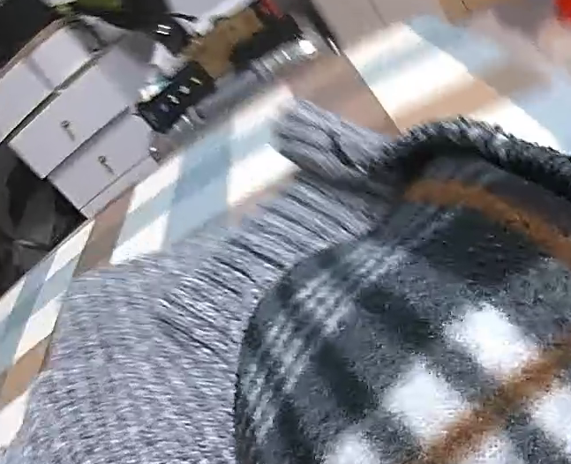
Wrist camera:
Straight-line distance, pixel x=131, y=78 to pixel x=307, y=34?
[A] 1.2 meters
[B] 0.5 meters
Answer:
[B]
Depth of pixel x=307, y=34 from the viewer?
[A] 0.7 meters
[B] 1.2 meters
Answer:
[B]
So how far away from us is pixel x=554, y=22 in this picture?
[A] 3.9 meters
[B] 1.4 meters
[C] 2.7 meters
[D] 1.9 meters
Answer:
[B]
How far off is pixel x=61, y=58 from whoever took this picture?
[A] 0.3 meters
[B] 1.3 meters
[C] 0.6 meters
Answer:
[B]
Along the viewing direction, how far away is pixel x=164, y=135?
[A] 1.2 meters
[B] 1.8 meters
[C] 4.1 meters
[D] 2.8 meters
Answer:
[A]
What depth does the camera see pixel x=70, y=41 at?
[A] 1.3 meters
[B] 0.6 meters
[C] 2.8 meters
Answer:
[A]
